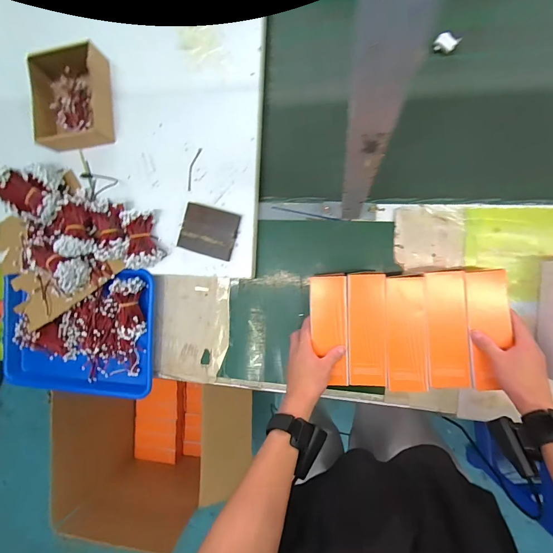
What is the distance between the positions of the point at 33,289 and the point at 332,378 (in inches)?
22.73

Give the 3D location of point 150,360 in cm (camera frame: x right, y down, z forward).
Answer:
(-23.9, 16.0, 61.6)

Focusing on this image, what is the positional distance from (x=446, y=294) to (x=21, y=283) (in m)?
0.767

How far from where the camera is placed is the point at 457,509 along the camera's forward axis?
39.3 cm

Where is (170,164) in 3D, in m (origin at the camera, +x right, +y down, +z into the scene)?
(-0.196, -0.206, 0.602)

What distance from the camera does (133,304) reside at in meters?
0.600

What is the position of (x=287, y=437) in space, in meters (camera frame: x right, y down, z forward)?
(0.013, 0.200, 0.405)

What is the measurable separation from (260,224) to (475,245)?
363mm

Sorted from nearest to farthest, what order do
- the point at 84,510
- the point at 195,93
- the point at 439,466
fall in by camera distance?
1. the point at 439,466
2. the point at 195,93
3. the point at 84,510

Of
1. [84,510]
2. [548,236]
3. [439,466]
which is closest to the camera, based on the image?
[439,466]

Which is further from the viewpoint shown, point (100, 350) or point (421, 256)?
point (100, 350)

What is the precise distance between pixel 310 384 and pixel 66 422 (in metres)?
0.931

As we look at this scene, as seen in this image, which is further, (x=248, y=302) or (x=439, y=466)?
(x=248, y=302)

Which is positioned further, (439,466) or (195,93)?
(195,93)

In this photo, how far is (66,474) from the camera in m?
1.047

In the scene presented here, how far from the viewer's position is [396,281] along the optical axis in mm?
506

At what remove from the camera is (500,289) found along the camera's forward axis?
473 mm

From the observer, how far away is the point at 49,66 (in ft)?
1.994

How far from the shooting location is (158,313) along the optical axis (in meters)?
0.640

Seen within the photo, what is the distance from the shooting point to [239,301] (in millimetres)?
616

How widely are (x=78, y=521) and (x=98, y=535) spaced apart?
0.393ft

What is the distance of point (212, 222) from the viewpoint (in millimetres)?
566

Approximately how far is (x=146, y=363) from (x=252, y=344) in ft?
0.657
